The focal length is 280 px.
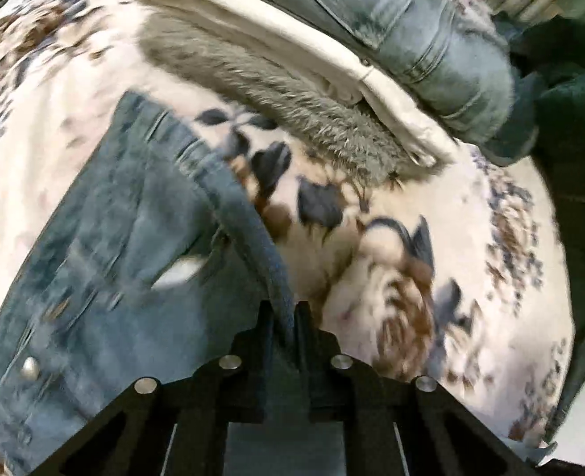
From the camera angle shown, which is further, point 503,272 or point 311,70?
point 503,272

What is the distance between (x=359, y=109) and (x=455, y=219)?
0.23 metres

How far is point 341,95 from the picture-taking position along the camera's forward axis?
0.23 metres

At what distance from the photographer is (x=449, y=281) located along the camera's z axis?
0.33m

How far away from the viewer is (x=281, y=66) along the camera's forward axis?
226 mm

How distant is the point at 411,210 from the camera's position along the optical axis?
336 mm

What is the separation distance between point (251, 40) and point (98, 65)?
10.71 inches

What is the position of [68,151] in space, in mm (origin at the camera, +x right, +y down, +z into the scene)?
(-278, -108, 242)

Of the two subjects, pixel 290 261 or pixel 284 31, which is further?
pixel 290 261

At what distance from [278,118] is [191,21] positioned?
0.505ft

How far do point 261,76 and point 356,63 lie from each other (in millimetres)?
96

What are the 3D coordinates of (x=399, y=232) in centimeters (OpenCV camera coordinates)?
(13.4, -0.7, 32.3)

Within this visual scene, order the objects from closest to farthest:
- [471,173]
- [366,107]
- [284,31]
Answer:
[284,31], [366,107], [471,173]

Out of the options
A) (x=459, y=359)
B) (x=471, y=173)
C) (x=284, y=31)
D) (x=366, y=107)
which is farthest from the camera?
(x=471, y=173)

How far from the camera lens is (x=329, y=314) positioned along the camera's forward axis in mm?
276

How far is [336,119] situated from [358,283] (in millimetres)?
177

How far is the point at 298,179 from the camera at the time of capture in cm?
30.6

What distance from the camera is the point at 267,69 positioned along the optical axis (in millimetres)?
229

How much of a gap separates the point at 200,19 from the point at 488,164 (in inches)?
20.34

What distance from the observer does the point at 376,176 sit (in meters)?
0.31

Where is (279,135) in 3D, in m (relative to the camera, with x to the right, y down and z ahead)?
(-0.015, -0.124, 0.313)

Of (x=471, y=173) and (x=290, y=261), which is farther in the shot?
(x=471, y=173)

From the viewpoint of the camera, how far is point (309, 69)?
220mm
